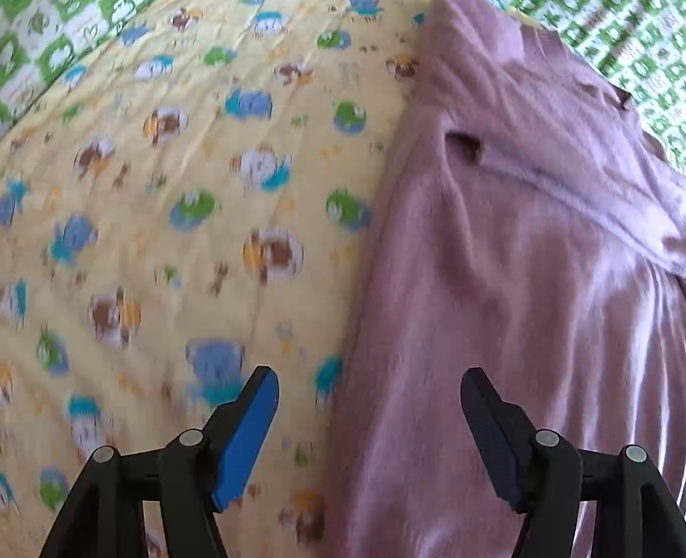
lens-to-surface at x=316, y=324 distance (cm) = 18.6
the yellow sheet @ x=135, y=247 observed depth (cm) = 17.6
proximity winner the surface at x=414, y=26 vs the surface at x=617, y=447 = surface at x=617, y=447
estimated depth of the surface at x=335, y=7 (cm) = 25.6
